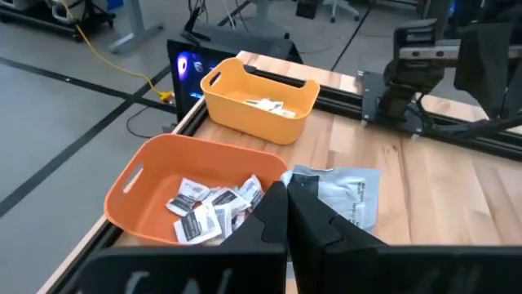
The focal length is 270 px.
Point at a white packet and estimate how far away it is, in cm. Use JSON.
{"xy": [196, 228], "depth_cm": 34.0}
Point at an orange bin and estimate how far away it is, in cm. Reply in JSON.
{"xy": [231, 86], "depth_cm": 57.8}
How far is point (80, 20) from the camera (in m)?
2.24
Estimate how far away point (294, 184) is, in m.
0.10
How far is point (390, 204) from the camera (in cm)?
42.4
